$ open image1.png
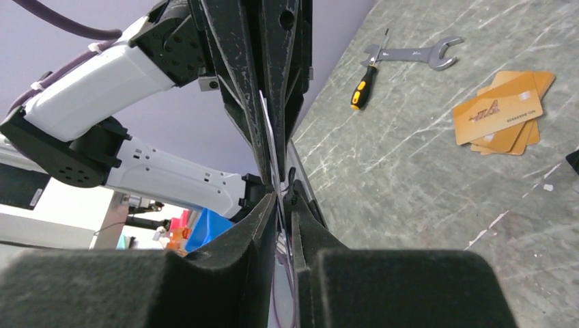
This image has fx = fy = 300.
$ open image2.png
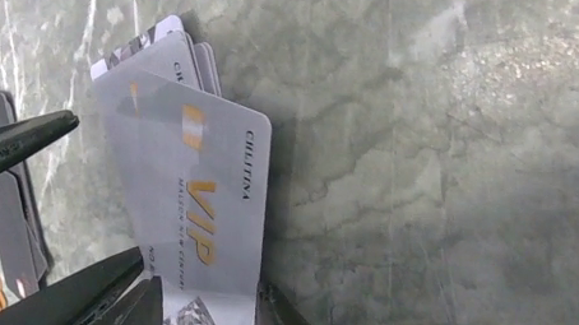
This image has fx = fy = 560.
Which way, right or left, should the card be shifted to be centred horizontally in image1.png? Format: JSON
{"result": "left"}
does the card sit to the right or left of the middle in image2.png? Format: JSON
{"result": "left"}
